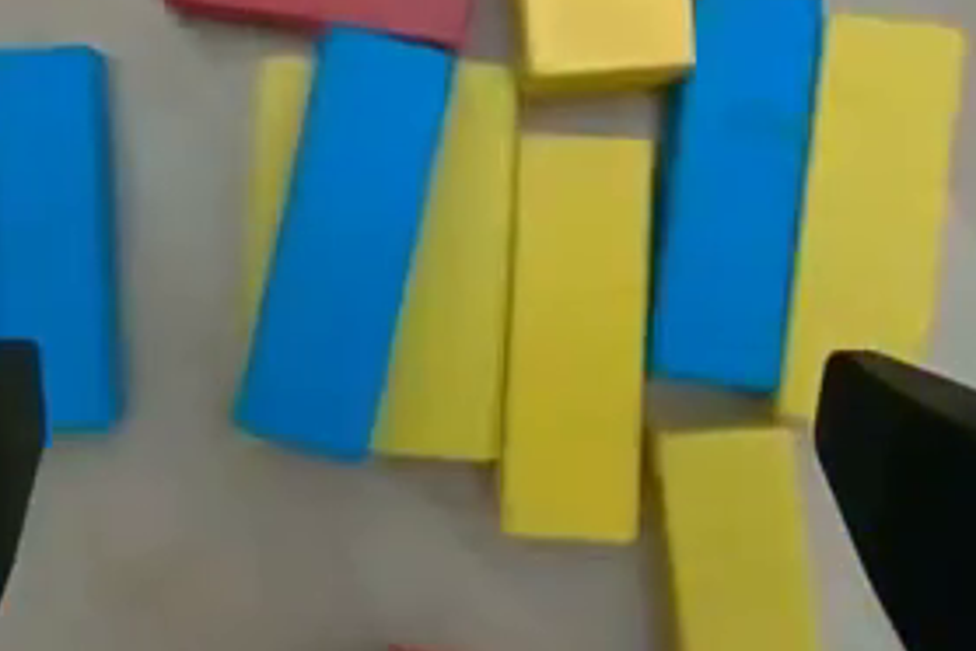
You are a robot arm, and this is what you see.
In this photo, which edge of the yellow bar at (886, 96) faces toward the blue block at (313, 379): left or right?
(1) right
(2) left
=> 2
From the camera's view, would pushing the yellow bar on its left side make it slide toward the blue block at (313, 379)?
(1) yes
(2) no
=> 2
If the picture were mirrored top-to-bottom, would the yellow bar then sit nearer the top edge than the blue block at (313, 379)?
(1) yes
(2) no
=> 2
